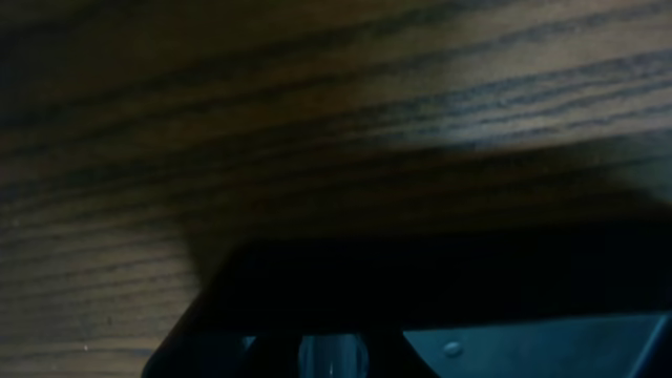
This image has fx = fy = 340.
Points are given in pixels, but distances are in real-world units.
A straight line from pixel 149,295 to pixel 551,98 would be 14.6 cm long.
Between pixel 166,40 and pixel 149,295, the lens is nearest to pixel 166,40.
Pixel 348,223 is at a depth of 11.0 cm.
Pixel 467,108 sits 9.5 cm from the camera.
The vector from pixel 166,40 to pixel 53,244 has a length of 8.1 cm.
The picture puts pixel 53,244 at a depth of 11.3 cm.
